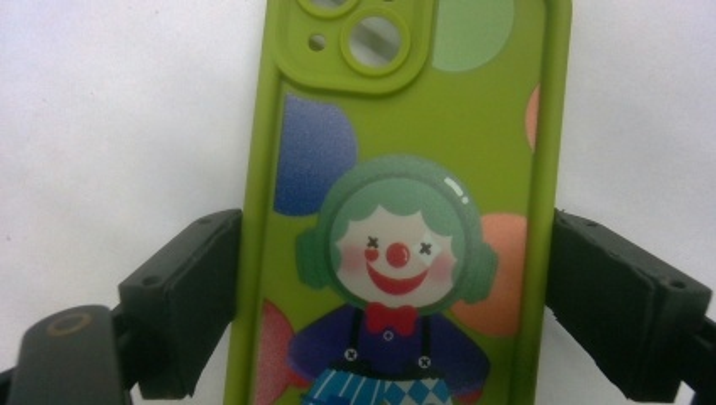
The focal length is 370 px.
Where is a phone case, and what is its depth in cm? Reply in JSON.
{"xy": [399, 206], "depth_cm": 7.9}
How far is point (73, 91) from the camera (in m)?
0.104
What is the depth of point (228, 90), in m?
0.104
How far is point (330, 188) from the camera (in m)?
0.081
